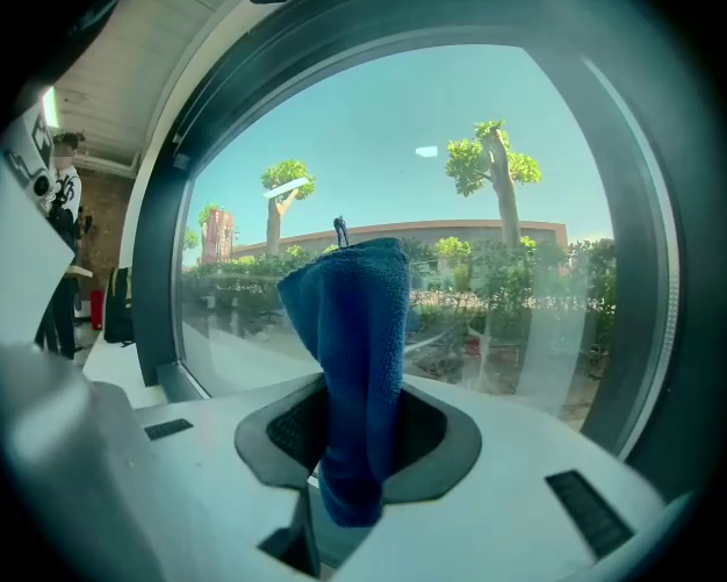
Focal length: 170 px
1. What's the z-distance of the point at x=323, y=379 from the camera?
8.6 centimeters
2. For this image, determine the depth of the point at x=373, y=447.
7.2 centimeters
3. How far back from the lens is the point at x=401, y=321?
7.8 centimeters
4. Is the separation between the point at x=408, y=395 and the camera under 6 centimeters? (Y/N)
N
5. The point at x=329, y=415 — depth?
8.0 centimeters
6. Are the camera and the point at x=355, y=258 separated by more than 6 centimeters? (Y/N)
Y
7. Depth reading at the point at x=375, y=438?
7.2 centimeters
